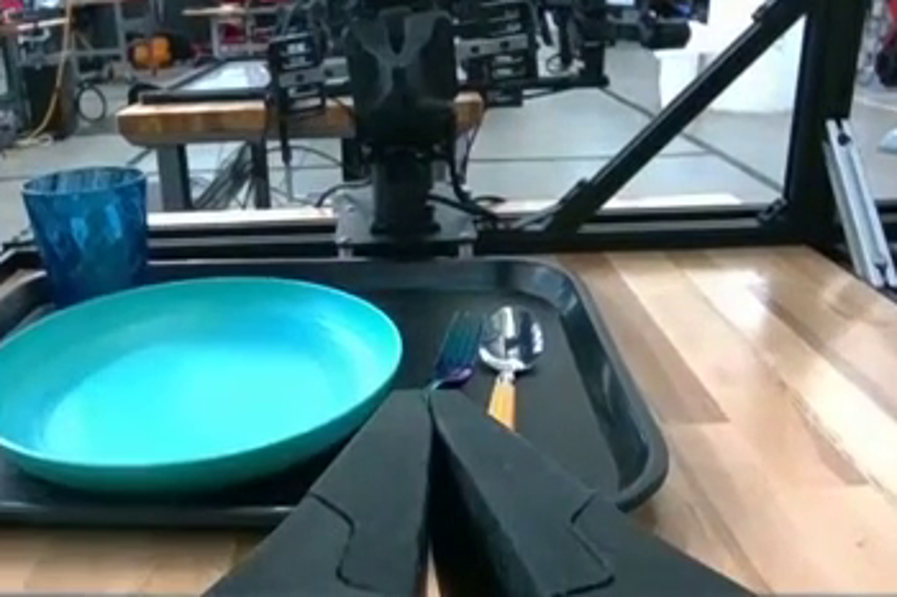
Input: What's the minimum gripper opening that fits around the cup (millimeters)? Just the number.
Output: 81
Input: Estimate the distance between the camera and the spoon. In millimeters, please. Just the number.
Output: 567
Input: Please determine how far apart the cup at pixel (88, 237) and the plate at pixel (188, 375) are. In millimeters, please. Just the number.
Output: 126
